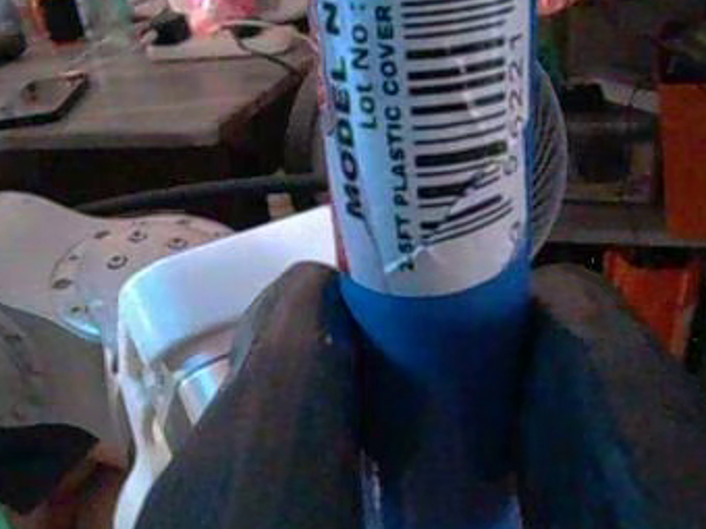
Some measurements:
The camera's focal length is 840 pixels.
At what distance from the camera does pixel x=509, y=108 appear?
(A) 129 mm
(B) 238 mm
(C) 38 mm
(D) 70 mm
(D) 70 mm
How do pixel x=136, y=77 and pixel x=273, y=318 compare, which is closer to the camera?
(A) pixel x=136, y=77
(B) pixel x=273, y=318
(B) pixel x=273, y=318
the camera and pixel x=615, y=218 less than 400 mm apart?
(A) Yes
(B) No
(B) No
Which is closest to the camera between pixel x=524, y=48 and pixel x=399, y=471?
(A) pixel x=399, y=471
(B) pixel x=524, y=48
(B) pixel x=524, y=48
